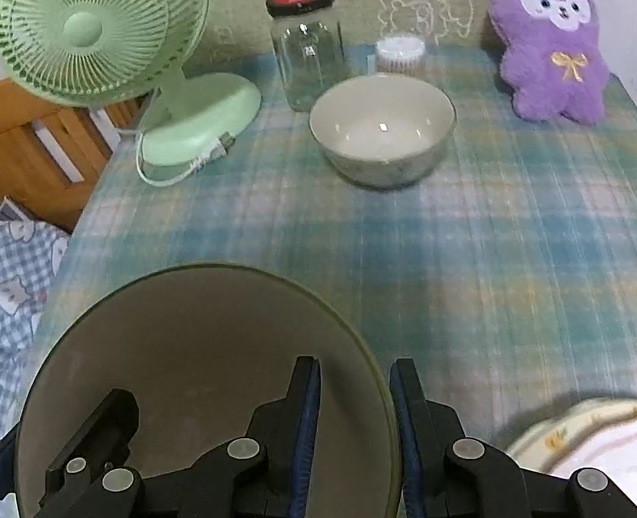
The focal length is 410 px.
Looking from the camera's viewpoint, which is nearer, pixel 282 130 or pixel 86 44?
pixel 86 44

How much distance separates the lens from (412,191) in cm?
37.8

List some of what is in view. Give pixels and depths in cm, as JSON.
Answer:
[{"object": "smaller white bowl", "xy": [382, 132], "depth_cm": 38.4}]

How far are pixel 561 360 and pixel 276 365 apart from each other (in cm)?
23.6

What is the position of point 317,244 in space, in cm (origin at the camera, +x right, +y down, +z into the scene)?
(-0.1, -1.3, 36.1)

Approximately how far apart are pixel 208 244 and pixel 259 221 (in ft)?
0.178

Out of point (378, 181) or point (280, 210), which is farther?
point (280, 210)

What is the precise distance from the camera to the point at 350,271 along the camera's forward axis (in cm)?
34.1

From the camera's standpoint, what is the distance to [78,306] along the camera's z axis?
1.219ft

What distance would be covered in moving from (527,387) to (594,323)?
0.083 metres

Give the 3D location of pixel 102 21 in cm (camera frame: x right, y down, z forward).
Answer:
(-18.5, -19.7, 26.4)

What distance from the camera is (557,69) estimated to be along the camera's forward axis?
357 mm

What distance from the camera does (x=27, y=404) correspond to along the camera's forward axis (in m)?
0.118

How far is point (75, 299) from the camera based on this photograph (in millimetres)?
377

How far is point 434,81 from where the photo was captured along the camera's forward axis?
0.474 m

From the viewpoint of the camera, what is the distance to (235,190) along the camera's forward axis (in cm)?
41.8

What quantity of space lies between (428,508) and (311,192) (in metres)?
0.353

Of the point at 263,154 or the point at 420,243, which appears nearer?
the point at 420,243
